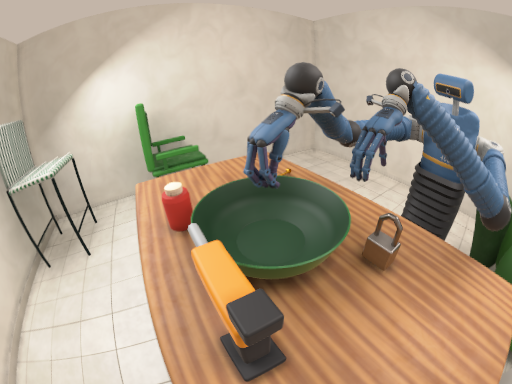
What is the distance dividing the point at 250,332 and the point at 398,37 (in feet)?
11.158

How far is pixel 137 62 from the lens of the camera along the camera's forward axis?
2008 mm

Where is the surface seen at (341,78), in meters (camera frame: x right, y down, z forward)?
(1.433, -1.903, 2.983)

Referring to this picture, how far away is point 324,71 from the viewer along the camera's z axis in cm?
322.6

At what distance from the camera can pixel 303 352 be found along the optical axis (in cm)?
32.1

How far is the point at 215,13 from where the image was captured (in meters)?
2.174

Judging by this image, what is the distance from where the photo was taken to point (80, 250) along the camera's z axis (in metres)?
1.610

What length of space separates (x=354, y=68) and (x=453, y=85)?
268.5 cm

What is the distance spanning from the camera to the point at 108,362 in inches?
29.25

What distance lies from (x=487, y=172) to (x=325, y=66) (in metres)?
3.664

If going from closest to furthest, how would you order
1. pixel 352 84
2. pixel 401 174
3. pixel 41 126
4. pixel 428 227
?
1. pixel 428 227
2. pixel 41 126
3. pixel 401 174
4. pixel 352 84

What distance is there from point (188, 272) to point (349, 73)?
356.0 cm

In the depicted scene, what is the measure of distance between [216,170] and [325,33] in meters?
3.466

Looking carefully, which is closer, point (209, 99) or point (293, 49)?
point (209, 99)

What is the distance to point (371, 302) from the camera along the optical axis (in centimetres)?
40.0

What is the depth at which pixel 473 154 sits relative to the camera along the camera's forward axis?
1.019ft

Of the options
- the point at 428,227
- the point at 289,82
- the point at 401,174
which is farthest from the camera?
the point at 401,174

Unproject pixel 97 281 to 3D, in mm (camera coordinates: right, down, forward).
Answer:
(-1327, 749, 1303)

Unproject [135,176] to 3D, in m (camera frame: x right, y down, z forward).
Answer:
(-1.670, -0.215, 2.592)

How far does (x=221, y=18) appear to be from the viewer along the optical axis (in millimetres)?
2250

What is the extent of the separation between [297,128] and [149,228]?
3.475m

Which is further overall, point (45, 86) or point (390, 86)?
point (45, 86)

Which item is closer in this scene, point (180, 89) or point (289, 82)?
point (289, 82)
